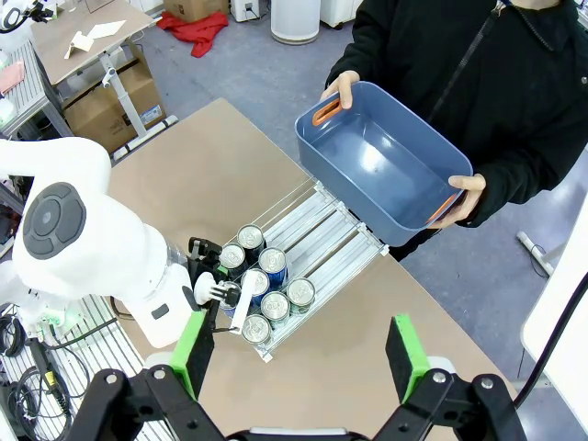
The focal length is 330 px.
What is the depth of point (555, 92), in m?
0.407
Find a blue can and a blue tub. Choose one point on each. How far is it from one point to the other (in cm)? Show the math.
Blue can: pixel (272, 257), depth ~ 60.5 cm
Blue tub: pixel (372, 152), depth ~ 63.1 cm
Gap in the image plane ~ 28.3 cm
Depth gap = 63.1 - 60.5 = 2.6 cm
Straight-line distance = sqrt(gap in the image plane**2 + depth gap**2) = sqrt(28.3**2 + 2.6**2) = 28.4 cm
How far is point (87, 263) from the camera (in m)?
0.232
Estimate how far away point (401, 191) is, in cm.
59.3
